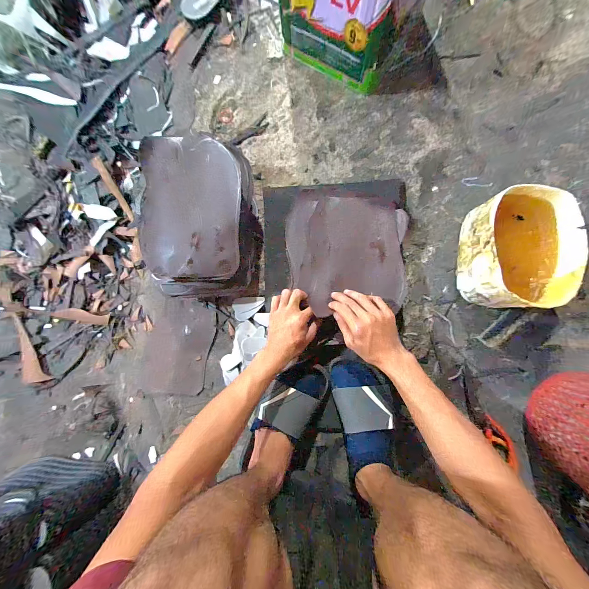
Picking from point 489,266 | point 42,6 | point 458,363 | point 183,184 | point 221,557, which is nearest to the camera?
point 221,557

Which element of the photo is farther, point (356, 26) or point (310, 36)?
point (310, 36)

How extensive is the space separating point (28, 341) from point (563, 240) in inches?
45.27

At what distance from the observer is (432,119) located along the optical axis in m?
0.541

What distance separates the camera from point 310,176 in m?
0.563

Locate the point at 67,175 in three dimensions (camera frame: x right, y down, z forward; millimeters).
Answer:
(-549, -289, 607)

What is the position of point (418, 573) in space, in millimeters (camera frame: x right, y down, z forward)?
(92, 206, 186)

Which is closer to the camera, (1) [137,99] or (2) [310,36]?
(2) [310,36]

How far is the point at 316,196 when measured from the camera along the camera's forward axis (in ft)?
1.715

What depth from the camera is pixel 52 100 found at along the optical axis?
61.2cm

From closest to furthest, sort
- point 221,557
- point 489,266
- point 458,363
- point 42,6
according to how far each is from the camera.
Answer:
point 221,557 < point 489,266 < point 458,363 < point 42,6

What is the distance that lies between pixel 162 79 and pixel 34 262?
54.4 cm

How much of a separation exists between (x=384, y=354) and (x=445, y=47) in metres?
0.670

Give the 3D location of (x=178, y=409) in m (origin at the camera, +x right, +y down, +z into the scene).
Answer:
(-0.253, 0.253, 0.551)

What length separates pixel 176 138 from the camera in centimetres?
46.0

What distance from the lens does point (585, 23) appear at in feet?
1.746

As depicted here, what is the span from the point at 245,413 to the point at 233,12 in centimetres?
84.6

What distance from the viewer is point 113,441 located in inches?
24.19

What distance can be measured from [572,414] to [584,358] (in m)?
0.172

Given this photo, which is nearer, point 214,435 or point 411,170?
point 214,435

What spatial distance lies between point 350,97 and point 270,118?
0.182 meters

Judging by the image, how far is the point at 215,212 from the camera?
454 mm

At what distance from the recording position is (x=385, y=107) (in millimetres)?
552
